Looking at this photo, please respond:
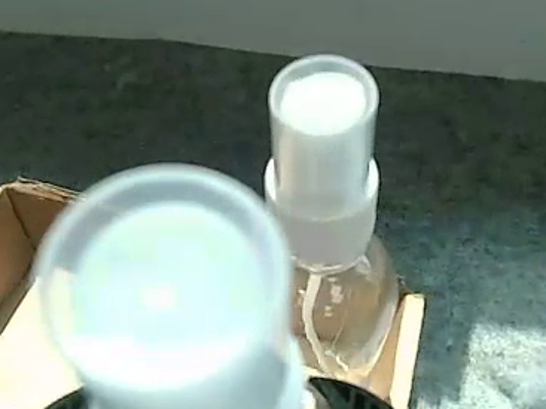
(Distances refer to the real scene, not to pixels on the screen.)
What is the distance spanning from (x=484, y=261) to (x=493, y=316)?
0.026 meters

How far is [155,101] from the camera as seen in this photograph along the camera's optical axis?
0.328 metres

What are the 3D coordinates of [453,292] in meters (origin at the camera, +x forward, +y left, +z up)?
(0.265, -0.071, -0.035)

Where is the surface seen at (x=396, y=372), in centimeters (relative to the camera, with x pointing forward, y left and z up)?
(19.7, -3.7, -5.0)

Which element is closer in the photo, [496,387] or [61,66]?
[496,387]

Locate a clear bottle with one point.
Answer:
[176, 350]

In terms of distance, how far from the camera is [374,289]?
0.156m

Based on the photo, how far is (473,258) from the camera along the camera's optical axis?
10.87 inches

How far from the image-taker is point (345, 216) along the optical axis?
0.126 m

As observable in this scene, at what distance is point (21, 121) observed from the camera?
0.315m

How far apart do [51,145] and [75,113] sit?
2.2cm

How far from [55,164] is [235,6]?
11.8 cm

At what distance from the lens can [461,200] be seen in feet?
0.973

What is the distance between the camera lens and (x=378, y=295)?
158 mm

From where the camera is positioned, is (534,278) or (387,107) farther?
(387,107)

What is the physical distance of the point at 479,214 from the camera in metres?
0.292

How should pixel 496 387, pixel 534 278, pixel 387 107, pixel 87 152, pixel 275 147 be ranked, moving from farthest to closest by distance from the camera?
1. pixel 387 107
2. pixel 87 152
3. pixel 534 278
4. pixel 496 387
5. pixel 275 147
